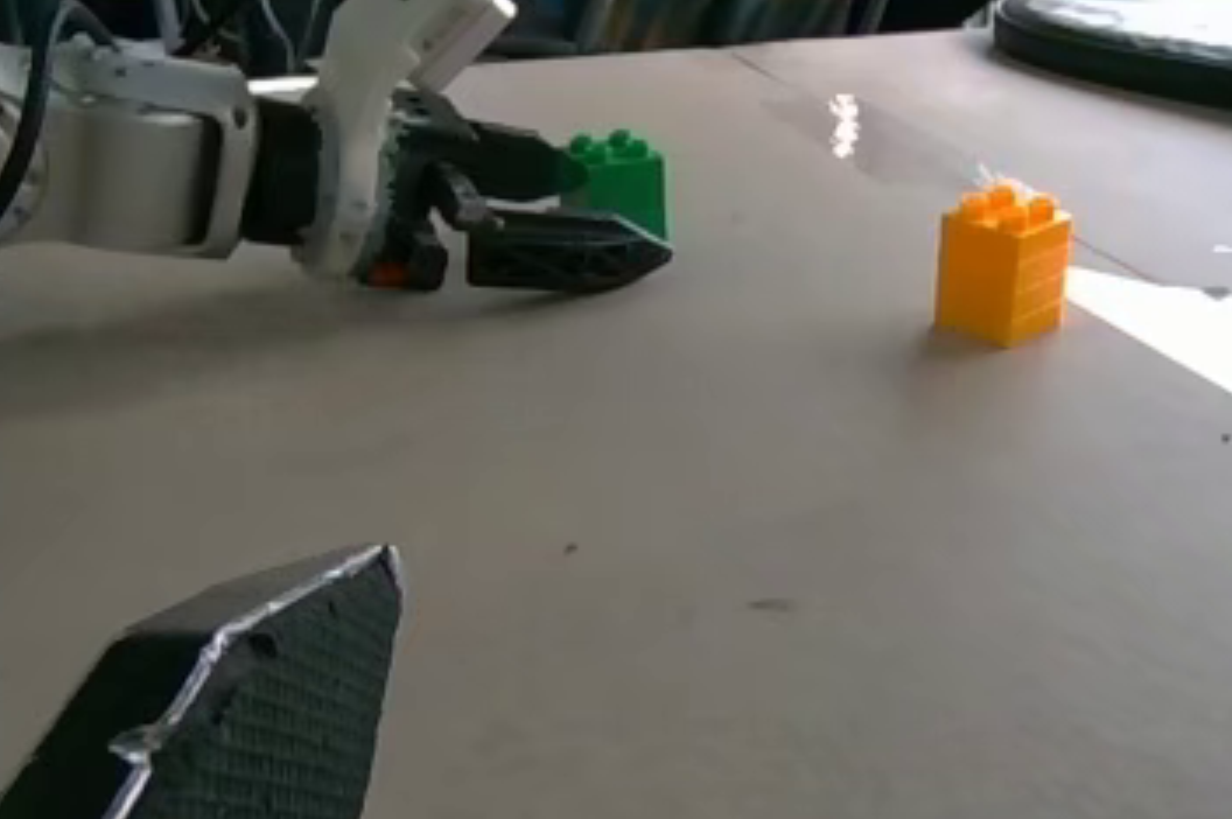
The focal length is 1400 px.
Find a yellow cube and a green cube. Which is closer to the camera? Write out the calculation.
Yellow cube: pixel (1009, 239), depth: about 43.0 cm
Green cube: pixel (621, 166), depth: about 48.4 cm
Depths: 43.0 < 48.4
Closer: yellow cube
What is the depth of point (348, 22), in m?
0.436
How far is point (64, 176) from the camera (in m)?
0.404
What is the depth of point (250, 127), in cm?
42.4
